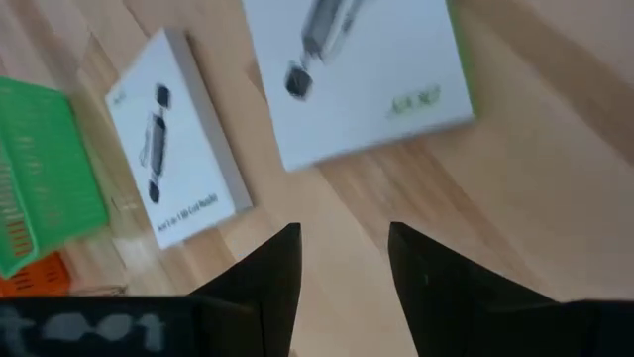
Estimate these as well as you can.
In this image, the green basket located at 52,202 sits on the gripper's left.
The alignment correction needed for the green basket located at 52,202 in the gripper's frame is 21.8 centimeters to the left and 4.4 centimeters down.
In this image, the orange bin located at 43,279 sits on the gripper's left.
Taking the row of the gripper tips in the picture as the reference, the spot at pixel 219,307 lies below it.
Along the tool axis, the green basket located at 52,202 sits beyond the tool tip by 12.8 centimeters.
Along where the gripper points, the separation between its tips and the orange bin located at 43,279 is 18.0 centimeters.
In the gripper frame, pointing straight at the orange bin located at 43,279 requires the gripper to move down.
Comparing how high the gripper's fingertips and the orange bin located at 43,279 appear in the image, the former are higher.
